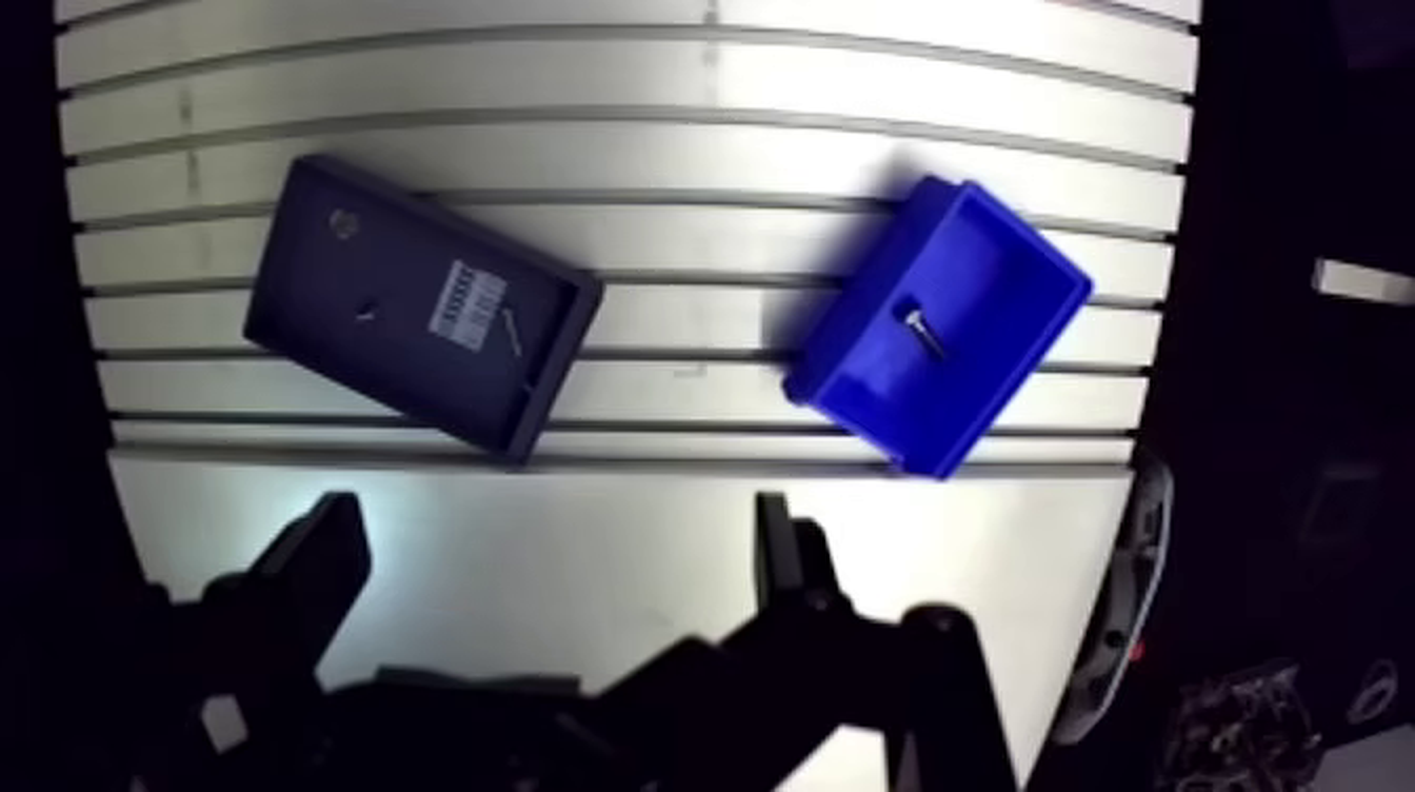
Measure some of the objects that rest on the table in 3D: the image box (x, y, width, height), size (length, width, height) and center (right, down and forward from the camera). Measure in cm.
dark gray plastic tray: [244, 156, 358, 305]; [21.4, 13.8, 2.5]; [-18.4, -5.6, 47.6] cm
blue plastic bin: [785, 177, 306, 301]; [16.6, 11.5, 7.1]; [13.5, -4.1, 46.9] cm

